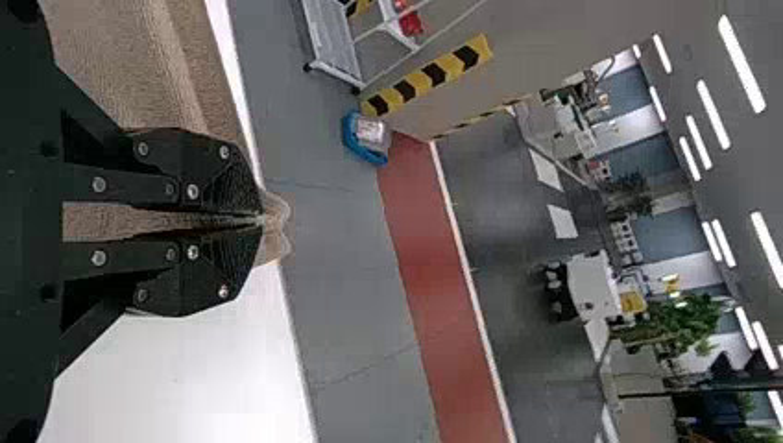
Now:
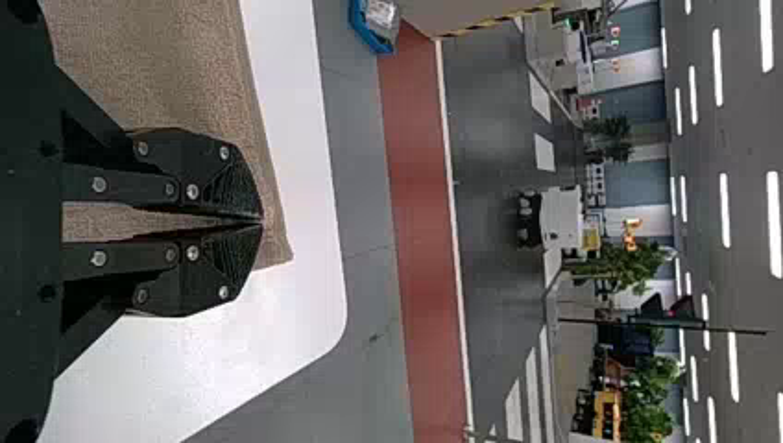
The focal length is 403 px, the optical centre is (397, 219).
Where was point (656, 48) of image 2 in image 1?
[650, 105]
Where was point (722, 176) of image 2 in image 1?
[755, 215]
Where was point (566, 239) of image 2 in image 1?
[602, 307]
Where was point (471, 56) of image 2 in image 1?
[468, 147]
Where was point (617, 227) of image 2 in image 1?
[661, 284]
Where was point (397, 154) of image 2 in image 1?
[407, 253]
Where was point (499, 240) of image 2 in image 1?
[532, 319]
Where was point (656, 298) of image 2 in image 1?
[722, 357]
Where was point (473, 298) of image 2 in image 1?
[514, 387]
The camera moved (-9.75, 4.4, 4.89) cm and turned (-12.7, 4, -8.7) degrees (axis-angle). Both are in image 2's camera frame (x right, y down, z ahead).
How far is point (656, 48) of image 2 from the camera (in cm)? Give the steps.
Same point in image 1: (650, 105)
Lens distortion: small
With the camera's turn undone = (650, 105) rotated by (12.7, -4, 8.7) degrees = (652, 49)
Parallax in x = 652 − 656 = -4 px, too small to triangulate
Depth by eye ≈ 1189.4 cm
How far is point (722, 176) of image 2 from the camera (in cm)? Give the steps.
Same point in image 1: (755, 215)
Lens distortion: small
With the camera's turn undone = (755, 215) rotated by (12.7, -4, 8.7) degrees = (715, 178)
Parallax in x = 715 − 722 = -7 px, too small to triangulate
Depth by eye ≈ 673.7 cm
